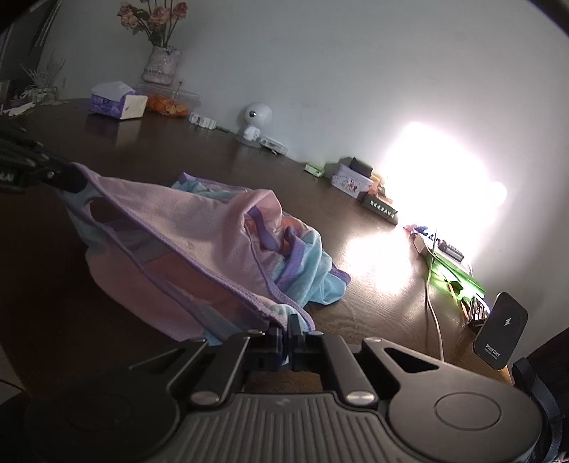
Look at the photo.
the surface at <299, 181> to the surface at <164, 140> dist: 319 mm.
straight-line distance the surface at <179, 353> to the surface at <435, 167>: 788 mm.
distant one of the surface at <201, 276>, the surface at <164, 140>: The surface at <164, 140>.
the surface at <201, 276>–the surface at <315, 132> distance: 711 mm.
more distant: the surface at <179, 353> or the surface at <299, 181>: The surface at <299, 181>.
